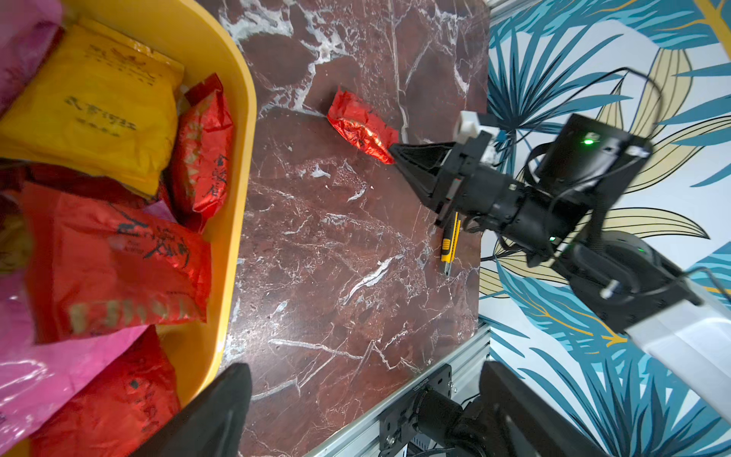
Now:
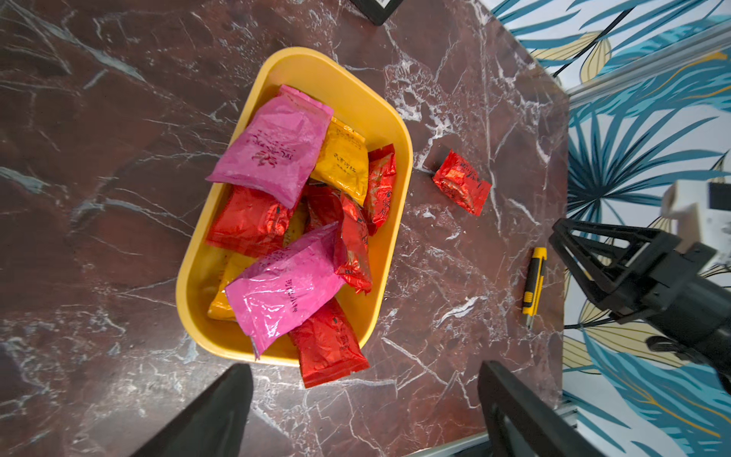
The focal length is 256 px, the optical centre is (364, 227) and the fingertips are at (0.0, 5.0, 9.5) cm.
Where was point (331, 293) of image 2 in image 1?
[120, 346]
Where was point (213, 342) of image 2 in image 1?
out of view
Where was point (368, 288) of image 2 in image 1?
[190, 318]
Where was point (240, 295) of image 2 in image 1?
out of view
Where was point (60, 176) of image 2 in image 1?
out of view
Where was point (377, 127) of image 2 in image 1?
[192, 44]
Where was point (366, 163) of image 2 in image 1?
[168, 110]
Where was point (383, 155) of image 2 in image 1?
[205, 93]
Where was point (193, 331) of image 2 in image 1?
out of view
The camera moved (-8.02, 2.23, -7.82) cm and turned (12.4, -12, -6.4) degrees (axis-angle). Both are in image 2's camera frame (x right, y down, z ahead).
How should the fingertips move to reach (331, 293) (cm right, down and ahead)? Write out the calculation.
Same point in image 1: (120, 346)
Lens distortion: small
Without the rotation = (120, 346) rotated by (-12.4, 12, 6.4) degrees = (174, 369)
Disparity in x = 174 - 331 = -157 px
Pixels from centre = 174 - 364 = -190 px
Depth = (focal length * move right - pixels from centre * move ahead) / disparity = (256 * (-8.02) - (-190) * (-7.82)) / (-157) = (-2053.12 - 1485.8) / (-157) = -3538.92 / (-157) = 22.5 cm
Right of the camera: about -2.8 cm
Down from the camera: about 5.4 cm
Offset = (right, down, depth) - fingertips = (-2.8, 5.4, 22.5) - (0.0, 5.0, 9.5) = (-2.8, 0.4, 13.0) cm
Between the fingers? no
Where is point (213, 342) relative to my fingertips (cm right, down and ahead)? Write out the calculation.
Same point in image 1: out of view, so can't triangulate
Depth: about 17.5 cm
Right of the camera: about -10.3 cm
Down from the camera: about 7.4 cm
Offset = (right, down, depth) - fingertips = (-10.3, 7.4, 17.5) - (0.0, 5.0, 9.5) = (-10.3, 2.4, 8.0) cm
Between the fingers? no
